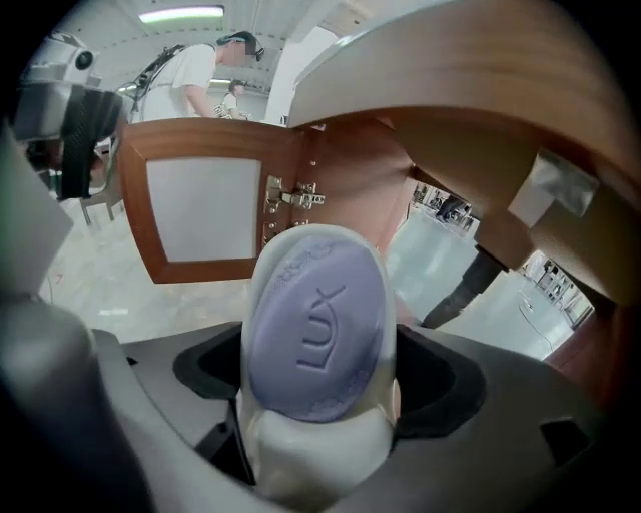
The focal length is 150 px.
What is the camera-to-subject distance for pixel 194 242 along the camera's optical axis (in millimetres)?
217

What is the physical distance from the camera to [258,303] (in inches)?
3.50

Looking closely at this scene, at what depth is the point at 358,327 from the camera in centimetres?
7.8

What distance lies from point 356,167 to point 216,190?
0.842 feet

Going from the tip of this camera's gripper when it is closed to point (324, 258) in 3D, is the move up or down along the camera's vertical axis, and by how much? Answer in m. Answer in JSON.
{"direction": "up", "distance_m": 0.050}

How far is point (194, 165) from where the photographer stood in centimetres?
15.3

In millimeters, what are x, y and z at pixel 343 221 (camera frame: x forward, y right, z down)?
(354, 49, -73)

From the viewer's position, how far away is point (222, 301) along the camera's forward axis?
2.119 ft

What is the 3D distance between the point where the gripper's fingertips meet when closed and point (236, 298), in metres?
0.726

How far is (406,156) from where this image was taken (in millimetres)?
319

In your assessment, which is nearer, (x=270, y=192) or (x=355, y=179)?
(x=270, y=192)

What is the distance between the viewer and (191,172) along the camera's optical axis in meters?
0.156

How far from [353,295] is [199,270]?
30.2cm

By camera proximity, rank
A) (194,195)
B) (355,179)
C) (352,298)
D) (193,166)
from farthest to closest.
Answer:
(355,179)
(194,195)
(193,166)
(352,298)

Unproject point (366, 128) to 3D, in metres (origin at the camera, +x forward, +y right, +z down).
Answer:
(0.239, 0.084, -0.239)

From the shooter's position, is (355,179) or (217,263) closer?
(217,263)

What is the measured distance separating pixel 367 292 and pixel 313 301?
31 mm

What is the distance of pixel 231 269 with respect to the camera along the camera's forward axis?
0.906ft

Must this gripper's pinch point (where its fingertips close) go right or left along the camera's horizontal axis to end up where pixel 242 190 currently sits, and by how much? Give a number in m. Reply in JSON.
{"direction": "left", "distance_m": 0.112}

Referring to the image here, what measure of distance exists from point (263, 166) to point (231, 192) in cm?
6.2

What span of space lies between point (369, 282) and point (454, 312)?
19.9 centimetres

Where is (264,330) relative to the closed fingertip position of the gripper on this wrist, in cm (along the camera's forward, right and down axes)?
(-2.6, -2.7, -0.7)

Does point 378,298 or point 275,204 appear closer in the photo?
point 378,298

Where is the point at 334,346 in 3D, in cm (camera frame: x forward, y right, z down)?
(7.3, 0.6, 5.0)

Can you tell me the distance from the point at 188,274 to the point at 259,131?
280mm

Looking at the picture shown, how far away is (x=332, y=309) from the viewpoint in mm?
80

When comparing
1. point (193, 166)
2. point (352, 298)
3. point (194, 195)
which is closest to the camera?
point (352, 298)
